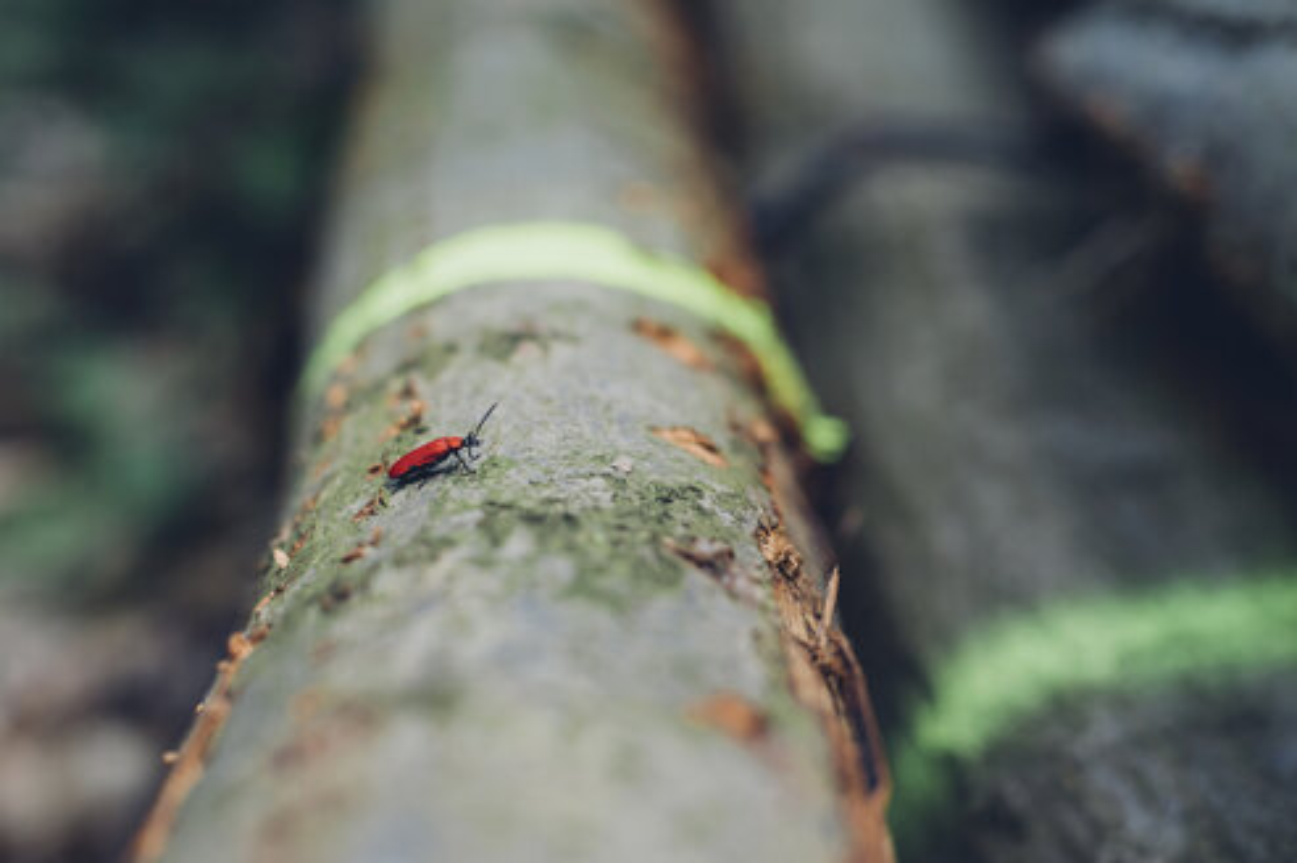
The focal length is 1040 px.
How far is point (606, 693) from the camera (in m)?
0.11
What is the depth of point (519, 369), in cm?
15.6
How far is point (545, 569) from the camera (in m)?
0.12
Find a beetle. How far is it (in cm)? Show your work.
Location: (438, 456)
Opposite edges: (388, 480), (498, 403)
Size in the image = √((498 - 388)² + (480 - 403)²) = 134 px
Real size ≈ 1.8 cm
Distance from the camera = focal length · real size / size in the image = 1040 · 1.8 / 134 = 14.0 cm
